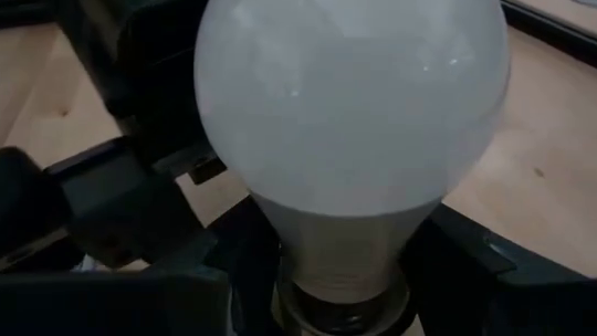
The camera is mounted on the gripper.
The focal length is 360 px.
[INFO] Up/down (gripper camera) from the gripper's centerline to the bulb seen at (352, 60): Up.
